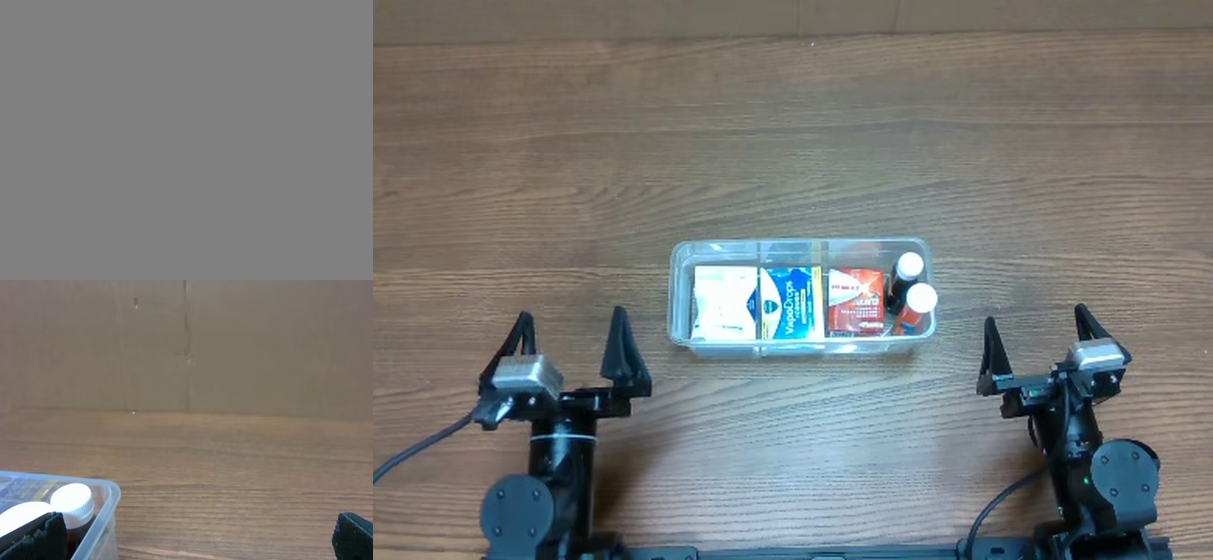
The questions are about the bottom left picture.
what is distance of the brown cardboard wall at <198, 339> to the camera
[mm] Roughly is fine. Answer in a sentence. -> The brown cardboard wall at <198, 339> lies at roughly 581 millimeters from the camera.
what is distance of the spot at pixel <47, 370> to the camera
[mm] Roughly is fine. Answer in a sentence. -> The spot at pixel <47, 370> lies at roughly 664 millimeters from the camera.
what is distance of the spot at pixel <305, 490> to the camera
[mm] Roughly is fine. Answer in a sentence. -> The spot at pixel <305, 490> lies at roughly 389 millimeters from the camera.
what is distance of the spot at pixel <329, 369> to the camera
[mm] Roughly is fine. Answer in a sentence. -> The spot at pixel <329, 369> lies at roughly 562 millimeters from the camera.
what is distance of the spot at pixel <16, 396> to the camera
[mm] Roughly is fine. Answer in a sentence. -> The spot at pixel <16, 396> lies at roughly 708 millimeters from the camera.
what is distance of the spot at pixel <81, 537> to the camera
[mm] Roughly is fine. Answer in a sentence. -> The spot at pixel <81, 537> lies at roughly 223 millimeters from the camera.
